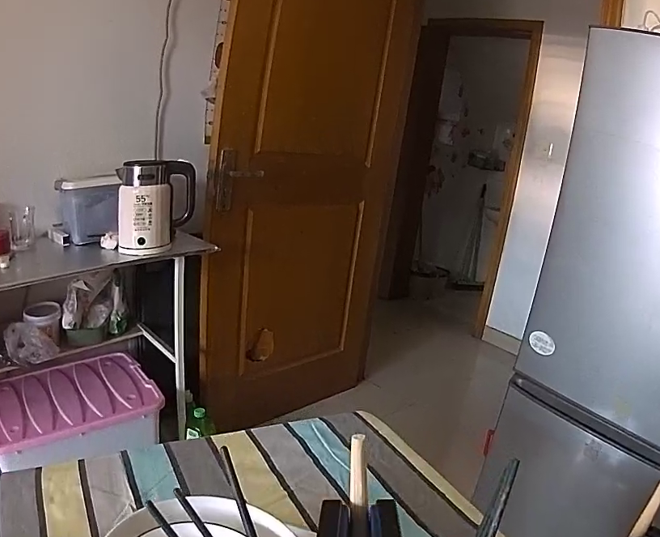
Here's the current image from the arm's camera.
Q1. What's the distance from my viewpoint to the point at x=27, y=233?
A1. Roughly 51.4 inches from the viewpoint.

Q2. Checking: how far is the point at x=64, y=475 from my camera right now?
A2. Around 17.3 inches.

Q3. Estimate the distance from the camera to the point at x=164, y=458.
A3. I'd estimate 19.5 inches.

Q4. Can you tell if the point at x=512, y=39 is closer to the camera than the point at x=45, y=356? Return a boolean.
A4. False

